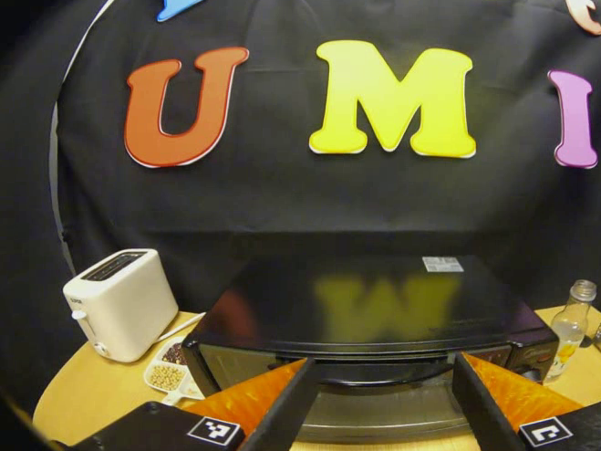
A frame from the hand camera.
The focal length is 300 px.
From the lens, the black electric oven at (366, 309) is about 23.8 cm away.
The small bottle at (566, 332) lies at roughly 22.3 cm from the camera.
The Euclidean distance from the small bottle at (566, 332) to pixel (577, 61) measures 73.3 cm.
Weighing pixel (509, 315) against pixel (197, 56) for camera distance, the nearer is pixel (509, 315).
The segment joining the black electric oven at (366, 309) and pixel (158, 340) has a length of 42.7 cm.
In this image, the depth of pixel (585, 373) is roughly 22.1 cm.
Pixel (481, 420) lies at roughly 7.0 cm from the camera.
